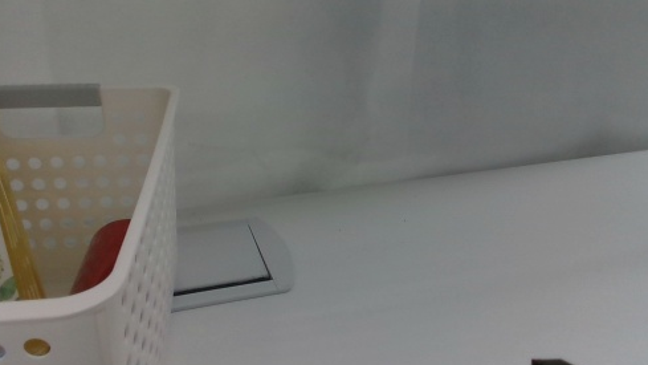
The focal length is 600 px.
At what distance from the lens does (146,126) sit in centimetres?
40.3

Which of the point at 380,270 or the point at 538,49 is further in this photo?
the point at 538,49

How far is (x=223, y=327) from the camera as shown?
0.390 meters

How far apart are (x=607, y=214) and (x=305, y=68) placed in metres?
0.291

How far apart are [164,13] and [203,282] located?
0.207 m

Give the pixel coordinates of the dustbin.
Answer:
(135, 305)

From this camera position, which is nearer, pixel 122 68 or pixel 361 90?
pixel 122 68

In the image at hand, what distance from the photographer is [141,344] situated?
0.265 m

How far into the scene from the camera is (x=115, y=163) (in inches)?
16.16

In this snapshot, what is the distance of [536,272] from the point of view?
1.477 feet

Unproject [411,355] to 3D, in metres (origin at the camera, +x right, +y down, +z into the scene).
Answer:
(0.054, 0.106, 0.370)

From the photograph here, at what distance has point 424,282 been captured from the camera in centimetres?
43.5

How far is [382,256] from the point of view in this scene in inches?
18.27

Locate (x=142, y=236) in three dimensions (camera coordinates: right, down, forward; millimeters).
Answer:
(-73, 22, 242)

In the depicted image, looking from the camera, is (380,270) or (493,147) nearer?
(380,270)

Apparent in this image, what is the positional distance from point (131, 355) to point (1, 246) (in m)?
0.119

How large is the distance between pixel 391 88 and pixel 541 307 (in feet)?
0.785

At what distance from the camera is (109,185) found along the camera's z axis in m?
0.415
